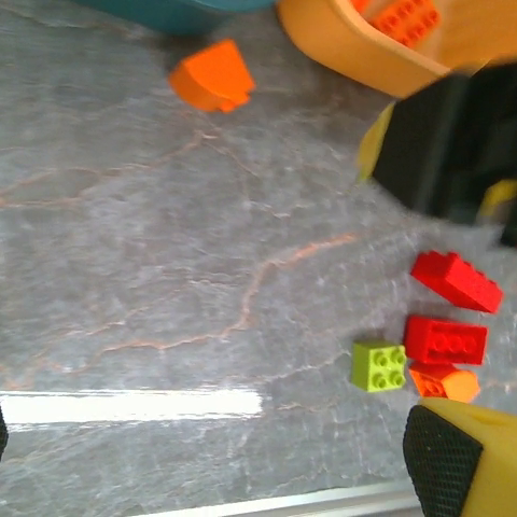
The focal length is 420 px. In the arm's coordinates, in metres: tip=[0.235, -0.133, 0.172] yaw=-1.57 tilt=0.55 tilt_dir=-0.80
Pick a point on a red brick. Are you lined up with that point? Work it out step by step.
Red brick: at (444, 340)
Going straight down, the gripper lands at: (94, 301)
Offset right in the picture ≈ 0.253 m
Offset up in the picture ≈ -0.049 m
Picture right, in the arm's axes = (cos(yaw), sin(yaw)) = (cos(-1.57), sin(-1.57)) = (0.001, -1.000)
Picture up, in the arm's axes = (-sin(yaw), cos(yaw)) = (1.000, 0.001)
Move = offset right × picture right + offset up × picture up = 0.253 × (0.001, -1.000) + (-0.049) × (1.000, 0.001) = (-0.049, -0.253) m
New position = tip + move = (0.235, -0.133) + (-0.049, -0.253) = (0.186, -0.386) m
Length of the move = √((-0.049)² + (-0.253)²) = 0.258 m
Lined up (within 0.02 m)? 0.258 ≥ 0.02, so no
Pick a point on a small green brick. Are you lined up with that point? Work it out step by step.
Small green brick: at (378, 365)
Going straight down, the gripper lands at: (94, 301)
Offset right in the picture ≈ 0.190 m
Offset up in the picture ≈ -0.059 m
Picture right, in the arm's axes = (cos(yaw), sin(yaw)) = (cos(-1.57), sin(-1.57)) = (0.001, -1.000)
Picture up, in the arm's axes = (-sin(yaw), cos(yaw)) = (1.000, 0.001)
Move = offset right × picture right + offset up × picture up = 0.190 × (0.001, -1.000) + (-0.059) × (1.000, 0.001) = (-0.059, -0.190) m
New position = tip + move = (0.235, -0.133) + (-0.059, -0.190) = (0.176, -0.323) m
Length of the move = √((-0.059)² + (-0.190)²) = 0.199 m
Lined up (within 0.02 m)? 0.199 ≥ 0.02, so no
